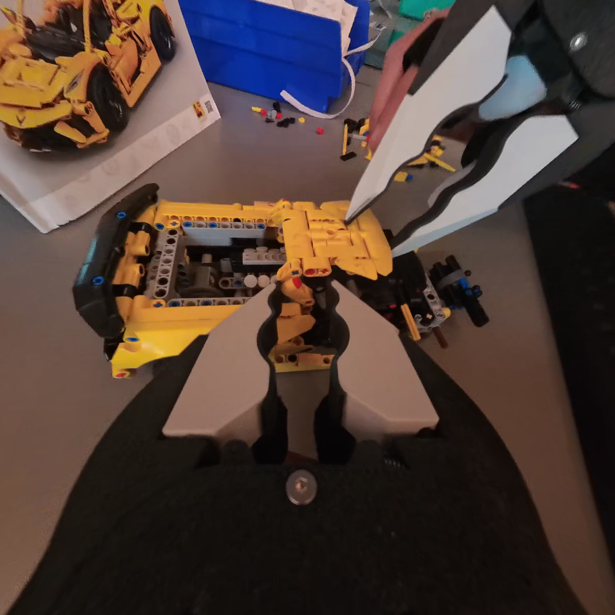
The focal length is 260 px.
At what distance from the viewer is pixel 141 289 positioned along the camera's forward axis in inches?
5.60

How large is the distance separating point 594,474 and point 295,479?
220 millimetres

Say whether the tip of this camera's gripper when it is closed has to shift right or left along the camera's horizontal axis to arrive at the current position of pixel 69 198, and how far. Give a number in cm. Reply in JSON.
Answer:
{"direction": "left", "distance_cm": 20.0}

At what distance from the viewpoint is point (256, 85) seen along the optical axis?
0.404 meters

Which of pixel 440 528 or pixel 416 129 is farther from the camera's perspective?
pixel 416 129

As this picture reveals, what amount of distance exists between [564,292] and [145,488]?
12.66 inches

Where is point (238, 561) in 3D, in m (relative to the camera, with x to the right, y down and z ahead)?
(-0.011, 0.040, 0.041)

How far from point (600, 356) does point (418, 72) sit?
0.232 m

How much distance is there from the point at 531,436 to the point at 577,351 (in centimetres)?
8.3

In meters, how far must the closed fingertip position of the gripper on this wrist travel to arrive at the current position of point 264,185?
0.187

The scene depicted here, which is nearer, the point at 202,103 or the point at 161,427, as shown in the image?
the point at 161,427

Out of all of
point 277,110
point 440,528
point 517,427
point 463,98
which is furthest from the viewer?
point 277,110

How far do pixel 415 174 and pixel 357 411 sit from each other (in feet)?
1.183

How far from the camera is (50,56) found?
188mm

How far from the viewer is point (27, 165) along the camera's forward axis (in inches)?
7.48

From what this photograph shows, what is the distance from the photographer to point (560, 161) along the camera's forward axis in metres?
0.125

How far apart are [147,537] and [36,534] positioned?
0.140 m

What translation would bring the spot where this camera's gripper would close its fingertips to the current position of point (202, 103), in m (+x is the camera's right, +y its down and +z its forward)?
(-0.134, -0.246, 0.178)

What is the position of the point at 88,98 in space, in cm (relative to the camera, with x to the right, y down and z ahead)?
(-18.2, -17.3, 21.4)

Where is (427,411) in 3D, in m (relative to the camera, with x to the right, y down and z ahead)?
(0.032, 0.027, 0.068)

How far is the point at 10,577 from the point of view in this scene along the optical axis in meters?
0.111

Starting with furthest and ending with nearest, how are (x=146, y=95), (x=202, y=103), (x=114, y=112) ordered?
1. (x=202, y=103)
2. (x=146, y=95)
3. (x=114, y=112)

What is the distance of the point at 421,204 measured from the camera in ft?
0.990

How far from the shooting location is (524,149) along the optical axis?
12.5cm

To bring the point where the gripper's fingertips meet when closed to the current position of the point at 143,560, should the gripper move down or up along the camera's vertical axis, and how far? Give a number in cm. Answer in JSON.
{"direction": "down", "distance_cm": 5.5}

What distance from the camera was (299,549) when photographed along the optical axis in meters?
0.042

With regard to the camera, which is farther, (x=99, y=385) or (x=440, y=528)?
(x=99, y=385)
